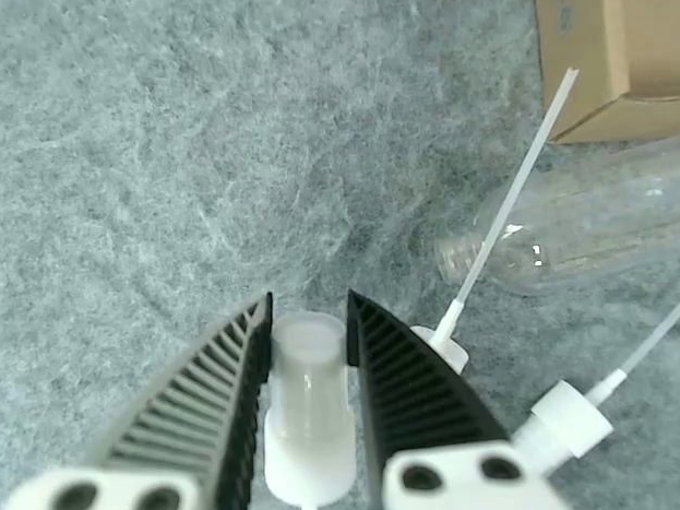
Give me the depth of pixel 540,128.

18.8cm

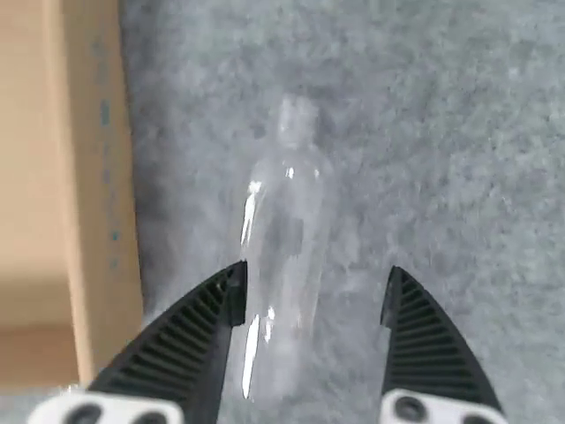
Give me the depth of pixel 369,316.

19.0cm

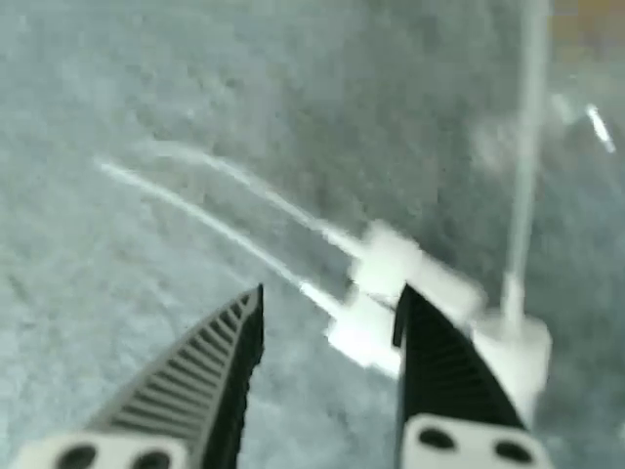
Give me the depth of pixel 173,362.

9.6cm

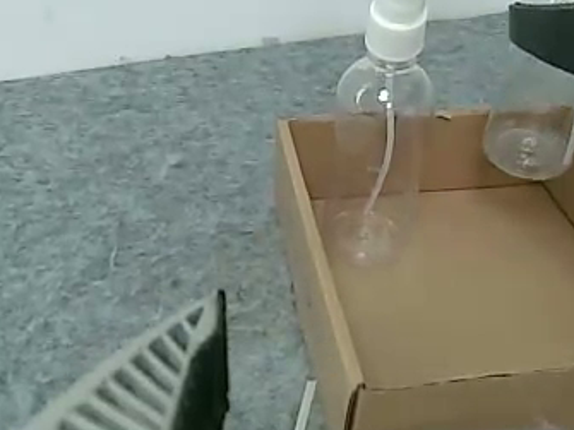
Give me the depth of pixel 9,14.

51.2cm

